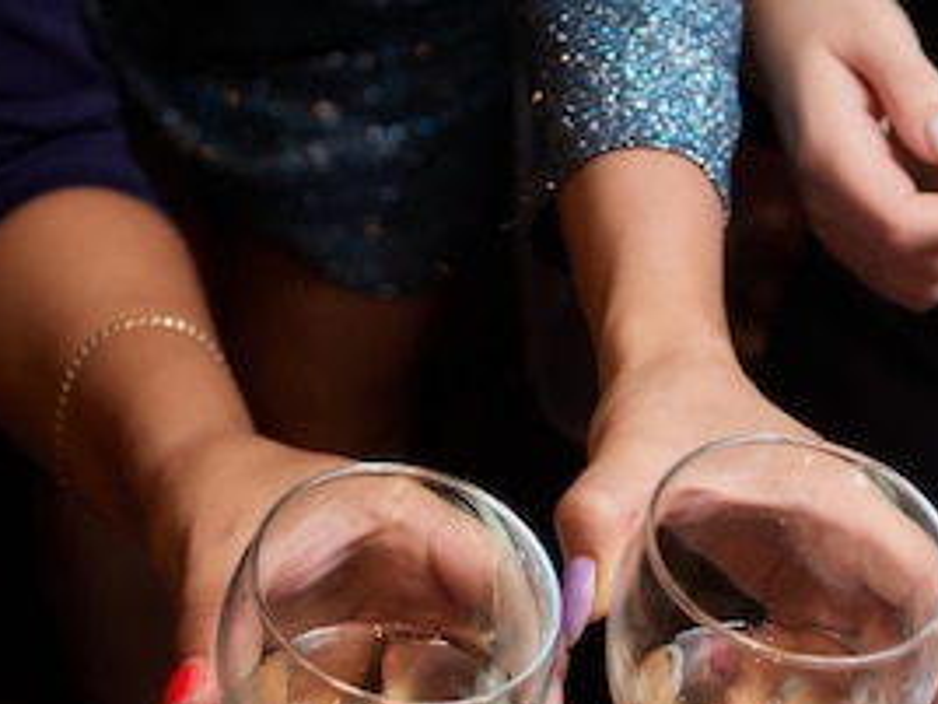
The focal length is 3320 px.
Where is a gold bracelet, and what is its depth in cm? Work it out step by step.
Location: (99, 341)
Endpoints: (57, 411), (183, 316)
Size in pixels = √((183 - 57)² + (411 - 316)²) = 158 px
Actual size ≈ 5.2 cm
Distance = focal length × actual size / size in pixels = 3320 × 5.2 / 158 = 109.3 cm
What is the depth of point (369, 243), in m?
1.351
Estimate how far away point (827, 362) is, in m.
1.240
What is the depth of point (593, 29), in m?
1.088
